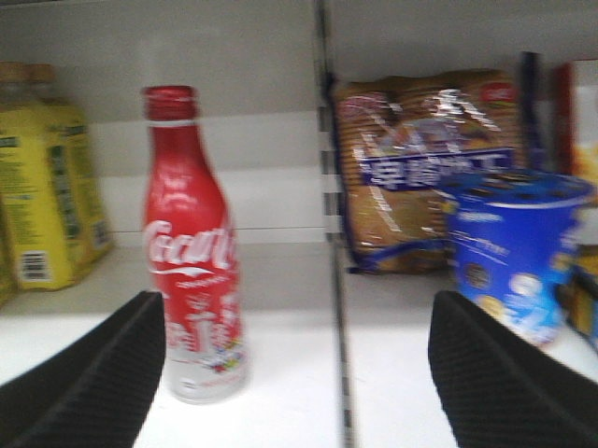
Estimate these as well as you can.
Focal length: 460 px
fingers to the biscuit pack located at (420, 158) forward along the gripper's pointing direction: 309 mm.
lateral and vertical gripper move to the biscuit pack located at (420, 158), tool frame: 114 mm right and 37 mm down.
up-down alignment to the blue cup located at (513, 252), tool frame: 58 mm down.
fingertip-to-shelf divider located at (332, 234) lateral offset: 43 mm right.
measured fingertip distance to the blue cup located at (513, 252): 215 mm.
